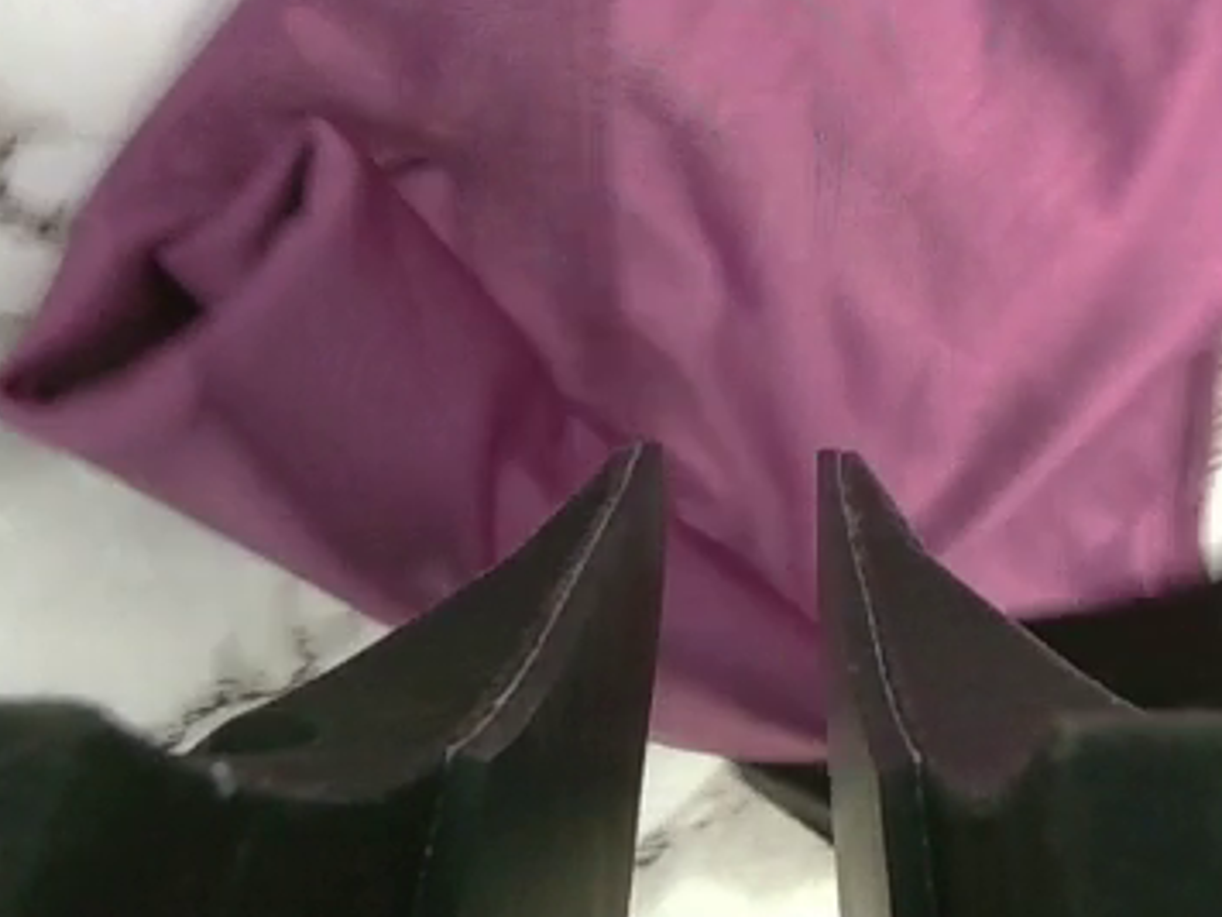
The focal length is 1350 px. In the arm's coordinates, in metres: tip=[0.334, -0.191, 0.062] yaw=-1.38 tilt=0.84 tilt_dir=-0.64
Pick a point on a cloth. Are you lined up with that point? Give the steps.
Cloth: at (753, 91)
Where the gripper would land, going straight down: (517, 351)
Offset right in the image: about 0.043 m
Offset up in the image: about 0.030 m
Image right, in the arm's axes = (cos(yaw), sin(yaw)) = (cos(-1.38), sin(-1.38)) = (0.190, -0.982)
Image up, in the arm's axes = (-sin(yaw), cos(yaw)) = (0.982, 0.190)
Move = offset right * image right + offset up * image up = 0.043 * (0.190, -0.982) + 0.030 * (0.982, 0.190) = (0.038, -0.037) m
Target = tip + move = (0.334, -0.191) + (0.038, -0.037) = (0.372, -0.228) m
Length of the move = sqrt(0.038^2 + (-0.037)^2) = 0.053 m
Lined up (within 0.02 m)? 0.053 >= 0.02, so no
